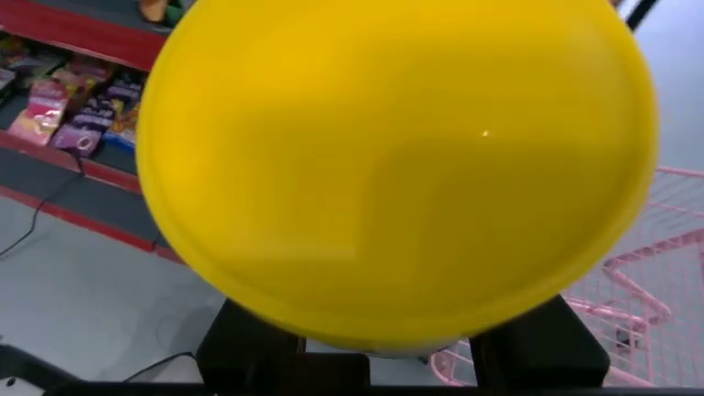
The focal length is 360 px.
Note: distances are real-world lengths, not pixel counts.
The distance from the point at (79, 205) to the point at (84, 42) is 103.9 cm.
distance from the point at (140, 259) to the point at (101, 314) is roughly 19.5 cm
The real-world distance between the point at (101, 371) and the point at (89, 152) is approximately 67.3 cm.
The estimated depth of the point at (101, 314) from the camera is 113.8 cm.
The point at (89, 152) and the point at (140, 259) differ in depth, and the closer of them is the point at (89, 152).
